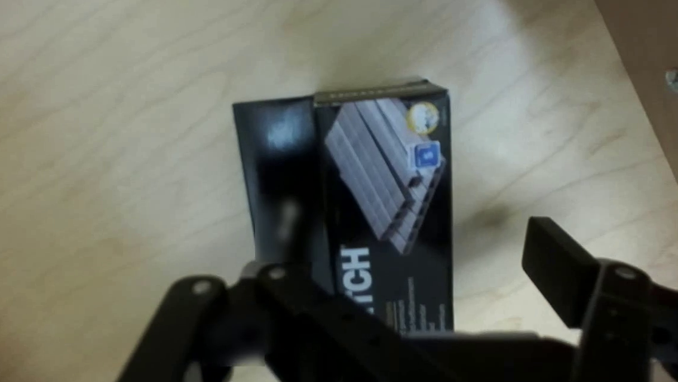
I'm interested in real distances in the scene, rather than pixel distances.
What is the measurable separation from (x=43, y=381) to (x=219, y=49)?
16.8cm

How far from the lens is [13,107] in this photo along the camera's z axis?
6.15 inches

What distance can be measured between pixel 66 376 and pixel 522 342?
0.643 ft

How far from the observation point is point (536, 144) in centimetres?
16.8

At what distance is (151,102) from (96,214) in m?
0.051

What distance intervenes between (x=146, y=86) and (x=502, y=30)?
127 mm

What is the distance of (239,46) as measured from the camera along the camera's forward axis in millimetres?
151

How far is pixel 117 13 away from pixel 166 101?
0.105 ft

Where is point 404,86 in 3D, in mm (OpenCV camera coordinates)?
(22, -36, 150)

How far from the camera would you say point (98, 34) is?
149mm

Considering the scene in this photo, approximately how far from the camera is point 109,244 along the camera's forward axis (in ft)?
0.572

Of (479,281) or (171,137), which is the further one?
(479,281)

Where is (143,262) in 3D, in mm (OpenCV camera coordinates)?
(-79, 29, 177)

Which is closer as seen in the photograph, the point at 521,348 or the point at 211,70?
the point at 521,348

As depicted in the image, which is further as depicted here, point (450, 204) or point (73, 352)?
point (73, 352)

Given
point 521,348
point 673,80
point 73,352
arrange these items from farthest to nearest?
point 73,352, point 673,80, point 521,348

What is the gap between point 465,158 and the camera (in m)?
0.169

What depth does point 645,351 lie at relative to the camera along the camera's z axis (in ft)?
0.274

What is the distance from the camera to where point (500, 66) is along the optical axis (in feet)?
0.517

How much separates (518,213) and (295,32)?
111 millimetres

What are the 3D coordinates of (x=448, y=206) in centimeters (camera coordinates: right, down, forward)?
(3.6, 0.5, 14.7)

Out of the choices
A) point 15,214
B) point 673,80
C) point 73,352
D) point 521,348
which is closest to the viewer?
point 521,348

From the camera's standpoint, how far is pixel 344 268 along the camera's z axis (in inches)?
5.99
